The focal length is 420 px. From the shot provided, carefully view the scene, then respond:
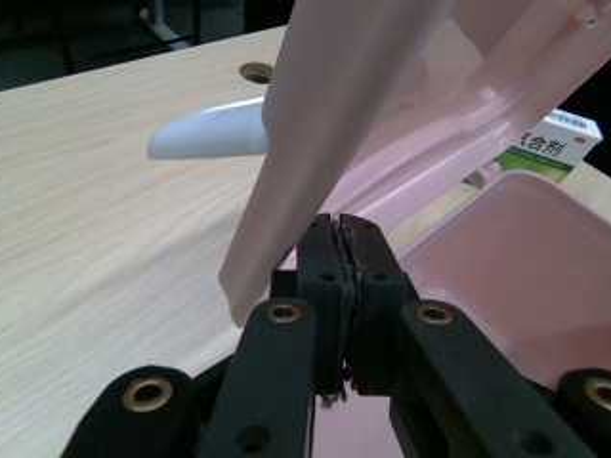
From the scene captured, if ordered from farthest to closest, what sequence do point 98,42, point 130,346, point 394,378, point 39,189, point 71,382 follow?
point 98,42 → point 39,189 → point 130,346 → point 71,382 → point 394,378

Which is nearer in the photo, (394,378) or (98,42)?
(394,378)

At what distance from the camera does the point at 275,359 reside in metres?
0.06

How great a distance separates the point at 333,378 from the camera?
8.5 centimetres

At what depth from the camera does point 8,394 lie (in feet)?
0.76

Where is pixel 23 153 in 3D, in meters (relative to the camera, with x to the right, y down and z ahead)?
(-0.241, -0.065, 0.348)

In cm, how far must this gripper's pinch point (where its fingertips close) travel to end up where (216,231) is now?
23.7

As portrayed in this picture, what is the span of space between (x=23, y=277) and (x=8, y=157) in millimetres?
127

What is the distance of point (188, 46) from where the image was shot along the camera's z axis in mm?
1647

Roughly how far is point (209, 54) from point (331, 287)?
19.70 inches

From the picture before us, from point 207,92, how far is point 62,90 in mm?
145

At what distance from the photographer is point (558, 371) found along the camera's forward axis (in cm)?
29.7

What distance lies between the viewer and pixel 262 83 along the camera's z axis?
49.2 centimetres

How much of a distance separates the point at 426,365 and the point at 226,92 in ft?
1.48

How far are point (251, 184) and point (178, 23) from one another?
5.656 ft

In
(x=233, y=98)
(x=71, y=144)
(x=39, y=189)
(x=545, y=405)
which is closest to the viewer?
(x=545, y=405)

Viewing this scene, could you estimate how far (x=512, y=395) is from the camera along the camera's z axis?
0.178 feet

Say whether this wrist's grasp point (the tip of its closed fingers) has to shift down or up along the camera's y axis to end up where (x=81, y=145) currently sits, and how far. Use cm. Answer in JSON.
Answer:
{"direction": "up", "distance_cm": 8.2}

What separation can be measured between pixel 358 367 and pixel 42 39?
189.6cm

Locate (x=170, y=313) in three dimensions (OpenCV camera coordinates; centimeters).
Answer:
(-9.2, 5.8, 28.3)

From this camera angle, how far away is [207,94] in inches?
17.89

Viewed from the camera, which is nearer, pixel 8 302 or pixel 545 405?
pixel 545 405

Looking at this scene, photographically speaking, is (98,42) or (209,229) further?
(98,42)

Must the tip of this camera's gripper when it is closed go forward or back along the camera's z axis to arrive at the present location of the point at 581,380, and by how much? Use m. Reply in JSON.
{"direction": "back", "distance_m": 0.055}

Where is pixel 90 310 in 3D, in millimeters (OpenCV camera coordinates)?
(-143, 54, 273)

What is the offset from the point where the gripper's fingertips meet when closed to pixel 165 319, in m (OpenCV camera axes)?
(-0.103, 0.054, 0.166)

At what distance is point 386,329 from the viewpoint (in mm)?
82
